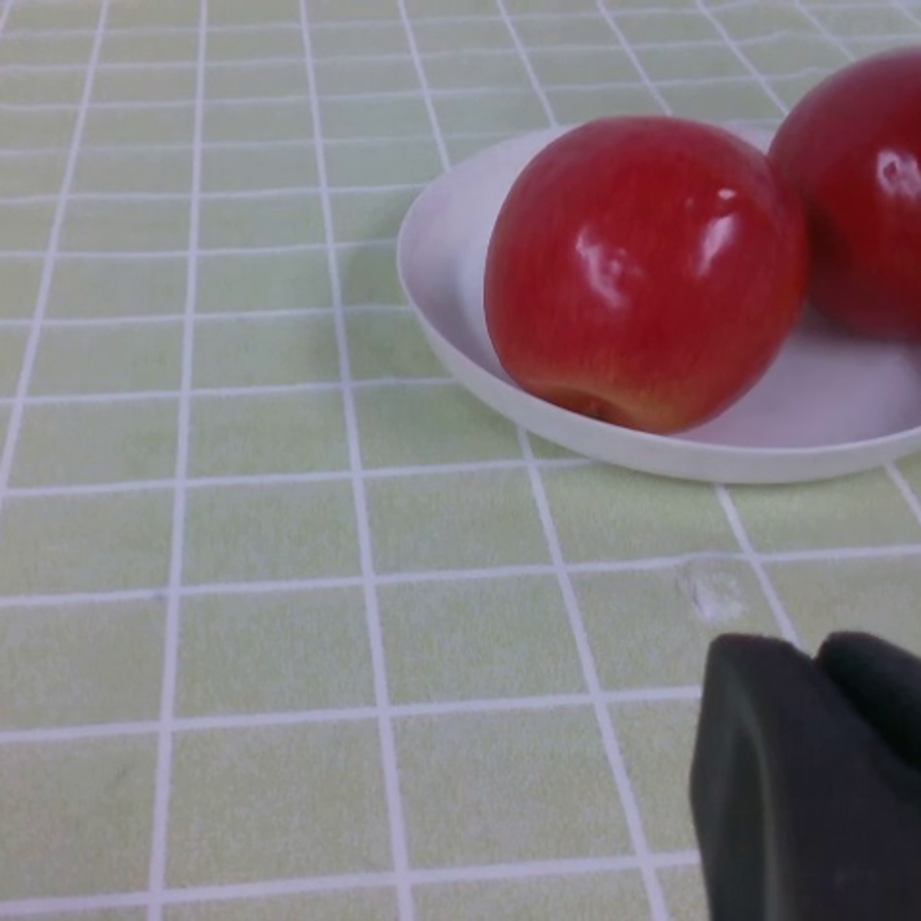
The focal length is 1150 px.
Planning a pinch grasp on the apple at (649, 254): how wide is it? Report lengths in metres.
0.081 meters
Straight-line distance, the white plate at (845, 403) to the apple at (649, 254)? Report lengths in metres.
0.095 meters
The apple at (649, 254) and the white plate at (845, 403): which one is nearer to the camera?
the apple
